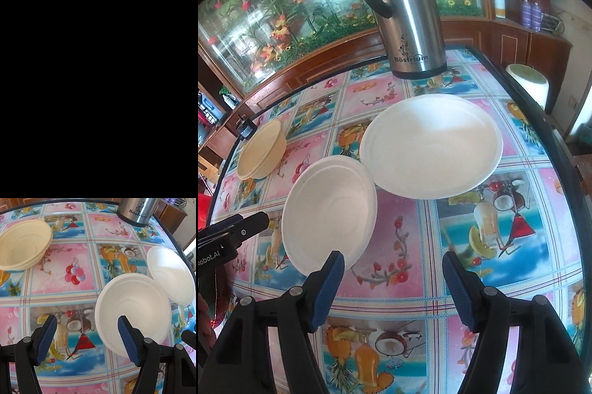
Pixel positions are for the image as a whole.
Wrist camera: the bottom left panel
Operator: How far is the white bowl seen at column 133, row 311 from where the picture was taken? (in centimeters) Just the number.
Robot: 20.2
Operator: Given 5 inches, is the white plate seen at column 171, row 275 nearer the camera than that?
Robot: no
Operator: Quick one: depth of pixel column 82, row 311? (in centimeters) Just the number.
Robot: 19.4
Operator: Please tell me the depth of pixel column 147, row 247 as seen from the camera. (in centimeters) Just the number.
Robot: 29.3
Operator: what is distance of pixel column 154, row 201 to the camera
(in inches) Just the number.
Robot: 9.1
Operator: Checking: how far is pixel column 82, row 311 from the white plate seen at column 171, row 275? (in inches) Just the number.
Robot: 10.0
